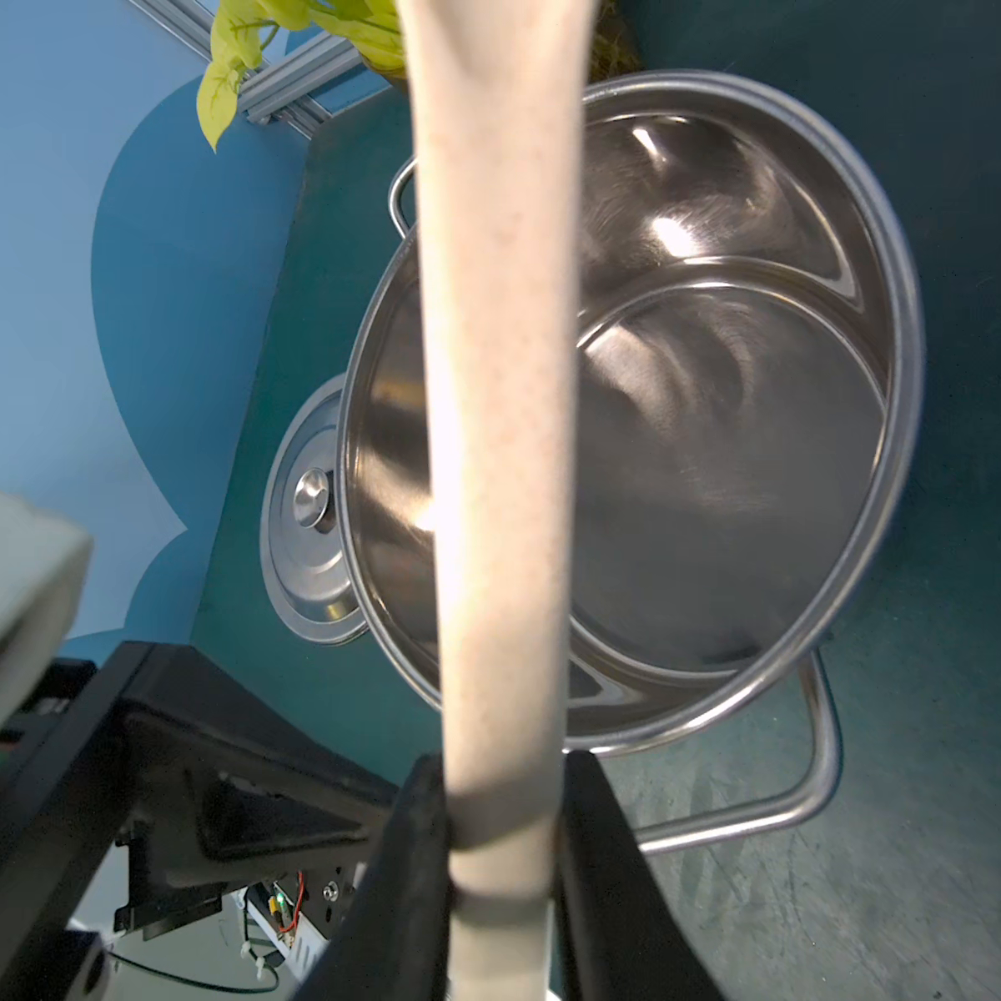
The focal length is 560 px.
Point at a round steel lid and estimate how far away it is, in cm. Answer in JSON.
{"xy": [302, 554], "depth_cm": 56.5}
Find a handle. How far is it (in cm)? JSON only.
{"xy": [792, 807], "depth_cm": 15.0}
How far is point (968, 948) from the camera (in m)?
0.244
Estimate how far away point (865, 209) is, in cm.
17.3
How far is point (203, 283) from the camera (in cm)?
70.4
